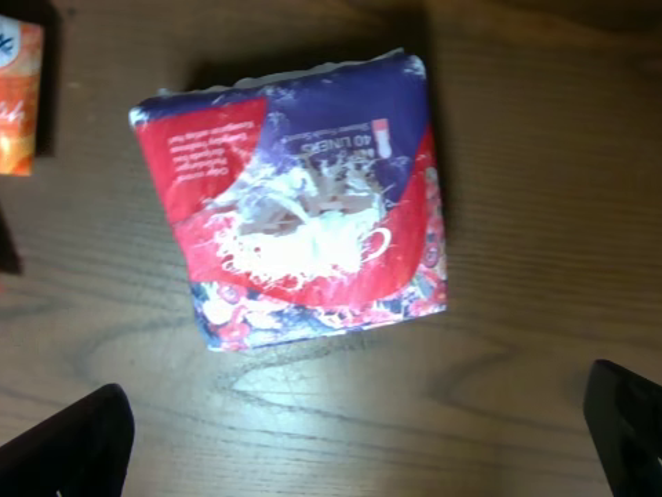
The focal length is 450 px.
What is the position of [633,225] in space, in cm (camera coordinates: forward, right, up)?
(26.1, 18.2, 1.4)

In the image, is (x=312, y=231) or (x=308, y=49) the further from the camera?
(x=308, y=49)

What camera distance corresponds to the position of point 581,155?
0.25 meters

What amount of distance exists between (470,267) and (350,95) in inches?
5.27

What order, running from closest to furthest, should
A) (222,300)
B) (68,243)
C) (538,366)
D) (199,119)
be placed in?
(199,119) → (222,300) → (68,243) → (538,366)

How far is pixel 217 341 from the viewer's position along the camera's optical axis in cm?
22.2

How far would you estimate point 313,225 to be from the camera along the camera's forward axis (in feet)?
0.64

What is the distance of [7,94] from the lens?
21.4cm

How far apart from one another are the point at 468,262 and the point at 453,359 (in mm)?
66

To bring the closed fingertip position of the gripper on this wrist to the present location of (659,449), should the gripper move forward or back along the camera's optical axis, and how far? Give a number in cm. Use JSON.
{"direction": "back", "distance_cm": 2.4}

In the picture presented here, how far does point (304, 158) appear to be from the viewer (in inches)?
7.46

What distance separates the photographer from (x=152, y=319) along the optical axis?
0.913ft

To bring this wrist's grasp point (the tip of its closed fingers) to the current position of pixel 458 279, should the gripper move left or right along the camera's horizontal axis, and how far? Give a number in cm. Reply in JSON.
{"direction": "right", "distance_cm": 7.5}

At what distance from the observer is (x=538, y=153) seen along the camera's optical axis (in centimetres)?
24.9

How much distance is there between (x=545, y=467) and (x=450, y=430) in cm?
7.8

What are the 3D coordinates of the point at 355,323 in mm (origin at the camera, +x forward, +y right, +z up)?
(219, 12, -37)

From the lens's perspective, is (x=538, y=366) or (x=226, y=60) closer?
(x=226, y=60)

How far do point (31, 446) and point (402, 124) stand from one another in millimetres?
166

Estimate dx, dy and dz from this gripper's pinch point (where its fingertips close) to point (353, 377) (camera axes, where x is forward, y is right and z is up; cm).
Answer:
(19.5, 1.2, -4.9)

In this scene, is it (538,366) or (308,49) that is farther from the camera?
(538,366)

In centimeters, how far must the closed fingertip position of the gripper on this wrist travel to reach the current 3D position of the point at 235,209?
12.4

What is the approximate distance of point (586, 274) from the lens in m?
0.27

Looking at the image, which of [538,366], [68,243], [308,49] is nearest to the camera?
[308,49]

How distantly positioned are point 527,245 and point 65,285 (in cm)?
27.8

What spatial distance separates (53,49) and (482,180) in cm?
24.1

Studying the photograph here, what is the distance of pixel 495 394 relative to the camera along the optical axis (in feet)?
0.96

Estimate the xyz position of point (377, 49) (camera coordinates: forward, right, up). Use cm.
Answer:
(23.5, 2.5, 10.5)
